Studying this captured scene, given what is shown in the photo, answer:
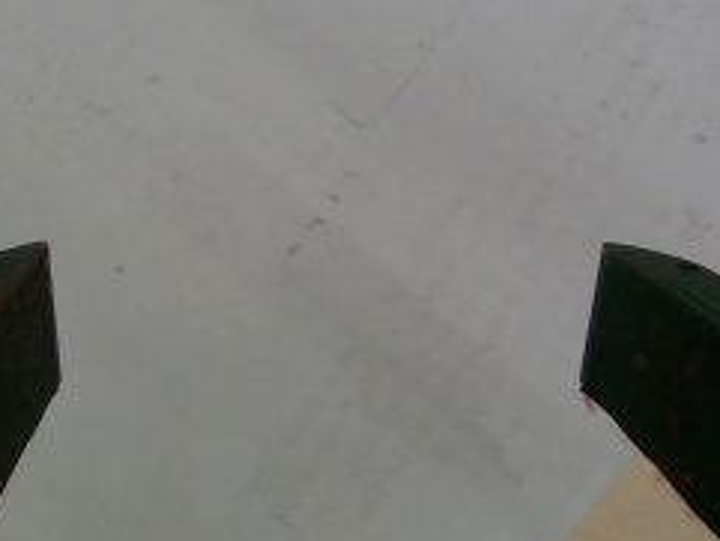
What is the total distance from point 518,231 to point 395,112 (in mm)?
54

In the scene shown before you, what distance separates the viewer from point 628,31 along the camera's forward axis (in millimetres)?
220

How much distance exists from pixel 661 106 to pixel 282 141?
0.395 ft

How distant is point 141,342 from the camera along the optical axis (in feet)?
0.68

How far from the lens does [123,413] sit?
8.07 inches

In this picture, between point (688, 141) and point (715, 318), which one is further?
point (688, 141)

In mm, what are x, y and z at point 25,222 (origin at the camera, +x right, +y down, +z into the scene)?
(-114, -16, 207)

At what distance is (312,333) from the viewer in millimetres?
209

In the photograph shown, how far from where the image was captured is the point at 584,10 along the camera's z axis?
22.0 cm

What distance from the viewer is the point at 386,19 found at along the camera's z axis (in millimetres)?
216

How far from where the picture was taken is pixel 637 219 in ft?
0.71

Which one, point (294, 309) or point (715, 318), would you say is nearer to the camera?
point (715, 318)

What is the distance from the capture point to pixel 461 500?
209mm

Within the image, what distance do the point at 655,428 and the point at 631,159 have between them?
0.14 meters

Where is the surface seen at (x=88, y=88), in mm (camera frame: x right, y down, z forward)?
(-94, -63, 210)

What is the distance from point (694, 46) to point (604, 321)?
158 millimetres

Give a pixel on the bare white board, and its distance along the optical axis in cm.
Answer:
(225, 106), 21.2 cm
